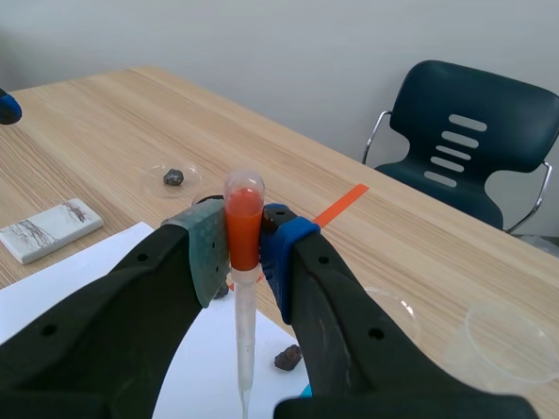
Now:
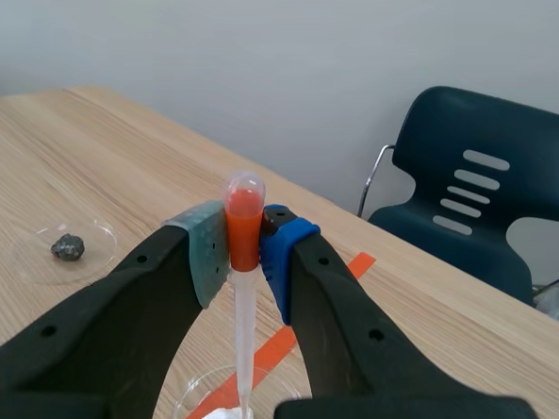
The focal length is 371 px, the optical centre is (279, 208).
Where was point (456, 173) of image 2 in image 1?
[443, 134]
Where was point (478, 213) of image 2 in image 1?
[461, 168]
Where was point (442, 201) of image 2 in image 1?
[432, 158]
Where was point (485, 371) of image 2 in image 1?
[433, 247]
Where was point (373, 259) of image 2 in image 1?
[369, 188]
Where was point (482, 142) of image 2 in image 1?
[464, 108]
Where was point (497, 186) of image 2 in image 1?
[476, 144]
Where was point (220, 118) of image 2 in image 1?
[244, 90]
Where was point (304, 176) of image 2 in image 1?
[315, 139]
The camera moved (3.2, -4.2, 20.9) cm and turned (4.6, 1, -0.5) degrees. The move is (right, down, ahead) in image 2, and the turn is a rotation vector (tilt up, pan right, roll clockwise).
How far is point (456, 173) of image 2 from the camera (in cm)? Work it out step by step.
In image 1: (443, 134)
Lens distortion: small
With the camera's turn undone = (443, 134) rotated by (-4.6, -1, 0.5) degrees = (434, 166)
Shift in x = 434 - 456 = -22 px
Pixels from centre = 434 - 279 = 155 px
Depth = (focal length × move right - pixels from centre × move ahead) / shift = (371 × 3.2 - 155 × 20.9) / (-22) = (1187.2 - 3239.5) / (-22) = -2052.3 / (-22) = 93.3 cm
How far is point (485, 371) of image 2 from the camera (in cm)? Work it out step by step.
In image 1: (433, 247)
Lens distortion: small
With the camera's turn undone = (433, 247) rotated by (-4.6, -1, 0.5) degrees = (427, 278)
Shift in y = 278 - 371 = -93 px
Pixels from centre = 278 - 208 = 70 px
Depth = (focal length × move down - pixels from centre × move ahead) / shift = (371 × (-4.2) - 70 × 20.9) / (-93) = (-1558.2 - 1463) / (-93) = -3021.2 / (-93) = 32.5 cm
